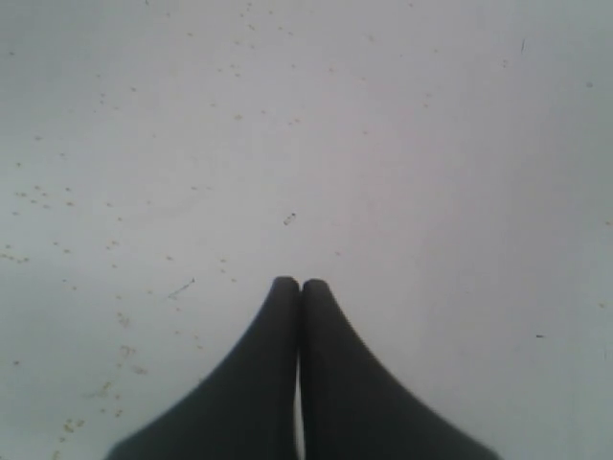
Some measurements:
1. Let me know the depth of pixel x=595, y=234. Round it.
About 26 centimeters
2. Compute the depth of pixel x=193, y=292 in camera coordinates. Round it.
About 24 centimeters
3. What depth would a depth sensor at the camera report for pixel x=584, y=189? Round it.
About 27 centimeters
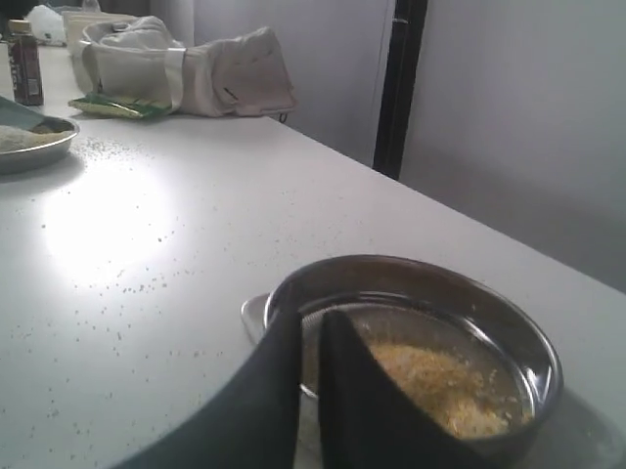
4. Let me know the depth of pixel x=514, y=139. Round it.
About 113 centimeters
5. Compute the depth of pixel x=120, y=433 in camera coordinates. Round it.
About 33 centimeters
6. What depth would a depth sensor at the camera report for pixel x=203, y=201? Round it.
About 70 centimeters
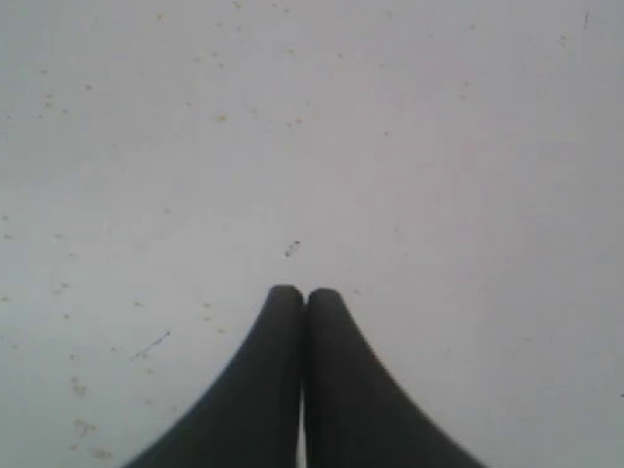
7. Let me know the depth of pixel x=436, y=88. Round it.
About 27 centimeters
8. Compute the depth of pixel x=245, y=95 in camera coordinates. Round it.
About 26 centimeters
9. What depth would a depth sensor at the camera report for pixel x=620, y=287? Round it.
About 26 centimeters
